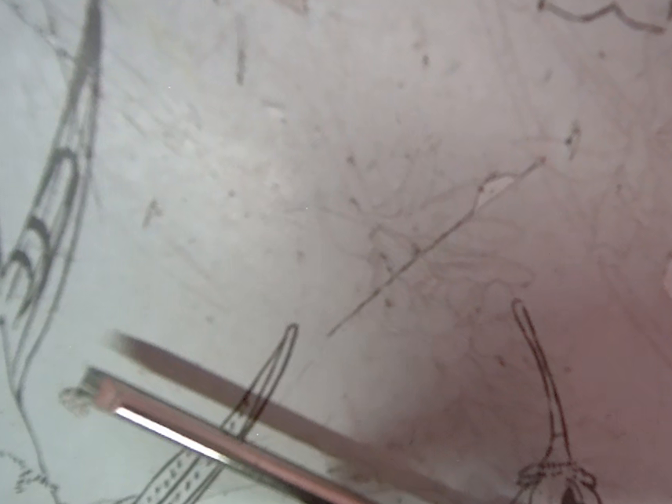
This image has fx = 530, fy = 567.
<question>For this image, determine the depth of the spot at (75, 439). Measure in cm.</question>
<answer>The depth is 10.9 cm.</answer>
<question>Work out which of the spot at (479, 22) and the spot at (9, 177) is closer to the camera.</question>
<answer>The spot at (479, 22), it seems.</answer>
<question>Is the screwdriver at (274, 468) less than 5.4 cm from the camera?</question>
<answer>no</answer>
